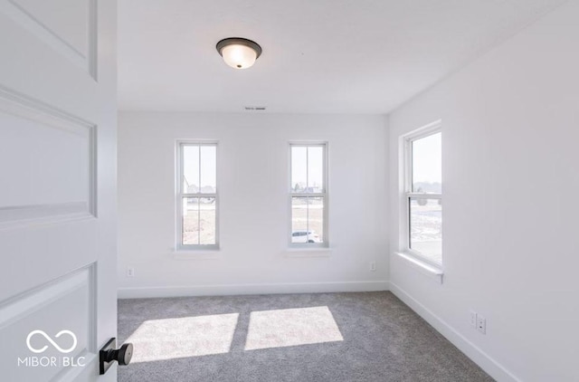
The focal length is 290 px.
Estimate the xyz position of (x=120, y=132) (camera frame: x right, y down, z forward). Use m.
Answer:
(-2.18, -0.75, 3.69)

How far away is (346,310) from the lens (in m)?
3.33

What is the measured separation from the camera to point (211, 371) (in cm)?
222

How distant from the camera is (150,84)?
111 inches

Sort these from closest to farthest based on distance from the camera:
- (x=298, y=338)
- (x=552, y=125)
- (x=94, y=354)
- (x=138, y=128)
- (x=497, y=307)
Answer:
(x=94, y=354), (x=552, y=125), (x=497, y=307), (x=298, y=338), (x=138, y=128)

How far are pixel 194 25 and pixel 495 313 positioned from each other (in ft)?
9.58

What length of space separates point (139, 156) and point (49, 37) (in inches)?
136

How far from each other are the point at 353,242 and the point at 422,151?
1.49 m

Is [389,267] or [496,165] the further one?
[389,267]

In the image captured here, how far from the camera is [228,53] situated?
2.02 meters

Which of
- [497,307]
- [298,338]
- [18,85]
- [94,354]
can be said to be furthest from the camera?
[298,338]

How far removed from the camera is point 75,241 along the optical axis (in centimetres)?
68

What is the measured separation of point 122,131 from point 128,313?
7.33ft

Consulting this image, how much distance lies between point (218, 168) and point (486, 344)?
3318 mm

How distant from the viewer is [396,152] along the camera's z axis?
3.74 meters

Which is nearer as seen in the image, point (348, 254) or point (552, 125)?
point (552, 125)

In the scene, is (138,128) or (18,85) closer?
(18,85)

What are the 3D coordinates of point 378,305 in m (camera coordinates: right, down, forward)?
(1.08, 1.38, 3.46)

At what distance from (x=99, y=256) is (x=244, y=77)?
225 cm

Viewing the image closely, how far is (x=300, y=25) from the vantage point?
72.4 inches

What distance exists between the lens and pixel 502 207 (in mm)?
2062

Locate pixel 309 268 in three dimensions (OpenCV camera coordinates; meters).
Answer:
(0.28, 1.06, 3.92)

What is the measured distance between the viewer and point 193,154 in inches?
156
